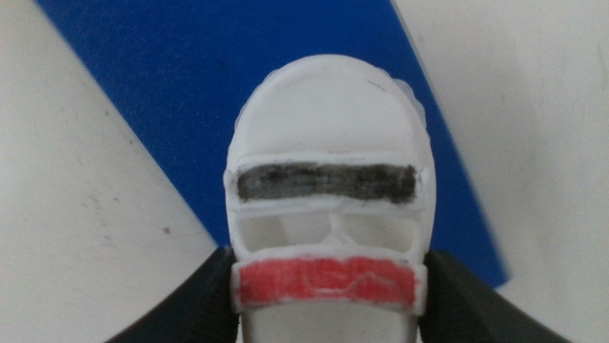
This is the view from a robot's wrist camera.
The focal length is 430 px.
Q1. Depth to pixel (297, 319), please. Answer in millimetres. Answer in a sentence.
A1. From the viewpoint of this photo, pixel (297, 319) is 99 mm away.

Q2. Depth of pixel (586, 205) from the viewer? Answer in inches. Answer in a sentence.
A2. Along the camera's viewing axis, pixel (586, 205) is 7.0 in out.

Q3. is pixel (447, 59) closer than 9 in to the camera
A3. yep

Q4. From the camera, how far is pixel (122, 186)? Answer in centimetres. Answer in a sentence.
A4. Pixel (122, 186) is at a depth of 15.9 cm.

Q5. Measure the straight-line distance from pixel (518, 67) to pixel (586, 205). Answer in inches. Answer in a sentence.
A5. Pixel (518, 67) and pixel (586, 205) are 2.6 in apart.

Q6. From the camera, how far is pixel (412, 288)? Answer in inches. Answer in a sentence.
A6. In this image, the depth of pixel (412, 288) is roughly 3.9 in.

